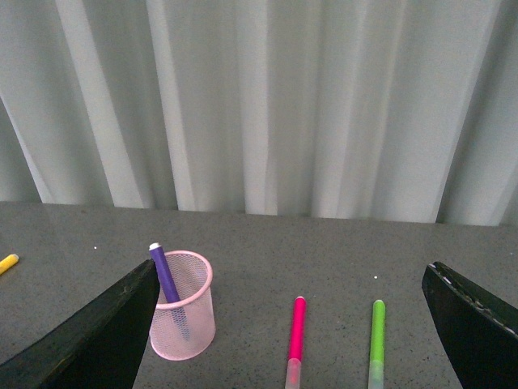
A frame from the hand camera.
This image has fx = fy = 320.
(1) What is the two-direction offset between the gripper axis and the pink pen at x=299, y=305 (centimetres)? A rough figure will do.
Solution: 5 cm to the right and 27 cm down
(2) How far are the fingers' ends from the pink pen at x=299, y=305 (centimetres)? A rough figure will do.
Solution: 36 cm
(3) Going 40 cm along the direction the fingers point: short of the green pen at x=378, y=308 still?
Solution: No
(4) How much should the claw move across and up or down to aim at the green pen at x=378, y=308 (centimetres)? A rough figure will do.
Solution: 15 cm to the right and 27 cm down
